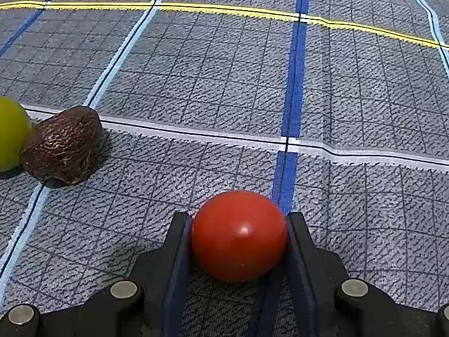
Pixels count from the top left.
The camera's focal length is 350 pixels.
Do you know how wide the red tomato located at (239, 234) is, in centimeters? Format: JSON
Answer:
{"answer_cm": 3.0}
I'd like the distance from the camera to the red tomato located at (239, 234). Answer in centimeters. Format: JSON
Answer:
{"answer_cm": 10.1}
